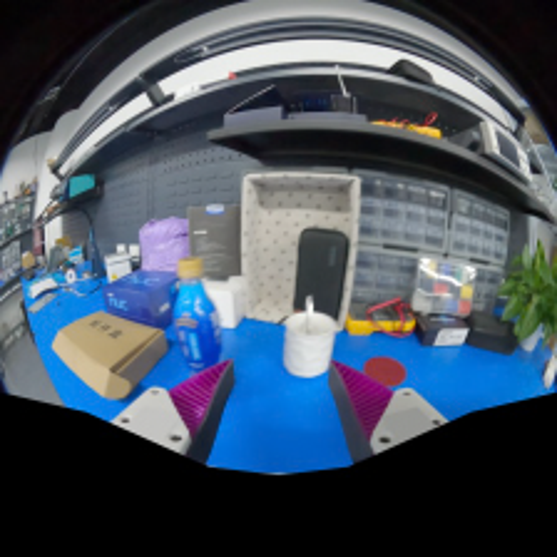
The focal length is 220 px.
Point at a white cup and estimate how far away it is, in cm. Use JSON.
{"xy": [309, 336], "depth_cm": 31.6}
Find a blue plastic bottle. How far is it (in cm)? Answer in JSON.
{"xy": [195, 317], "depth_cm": 23.2}
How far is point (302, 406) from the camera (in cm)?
28.3
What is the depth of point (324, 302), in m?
0.486
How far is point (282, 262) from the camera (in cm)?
55.9
